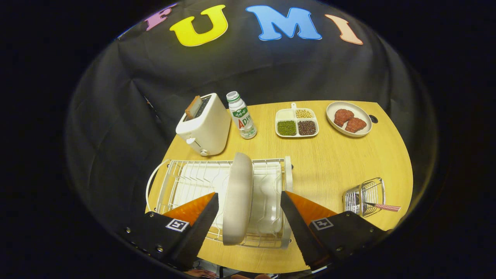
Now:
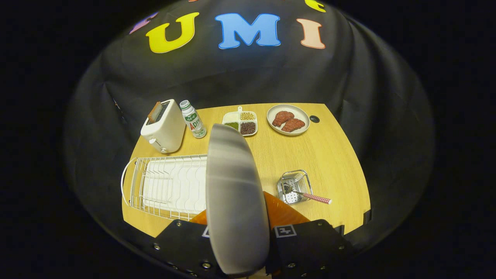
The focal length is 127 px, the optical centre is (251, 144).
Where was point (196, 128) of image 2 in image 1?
[246, 126]
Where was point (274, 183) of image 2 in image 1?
[341, 193]
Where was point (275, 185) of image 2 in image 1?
[341, 195]
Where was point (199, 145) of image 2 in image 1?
[248, 148]
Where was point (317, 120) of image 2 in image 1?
[375, 120]
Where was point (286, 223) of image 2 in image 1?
on the gripper
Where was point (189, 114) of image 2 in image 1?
[239, 109]
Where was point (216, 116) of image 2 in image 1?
[266, 114]
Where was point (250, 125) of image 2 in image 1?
[309, 124]
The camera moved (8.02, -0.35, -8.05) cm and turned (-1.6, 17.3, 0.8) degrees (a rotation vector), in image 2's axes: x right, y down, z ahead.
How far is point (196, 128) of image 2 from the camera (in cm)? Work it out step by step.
Same point in image 1: (246, 126)
Lens distortion: too large to triangulate
Depth by eye ≈ 46.5 cm
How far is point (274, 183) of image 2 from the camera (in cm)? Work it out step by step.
Same point in image 1: (341, 193)
Lens distortion: too large to triangulate
Depth by eye ≈ 39.8 cm
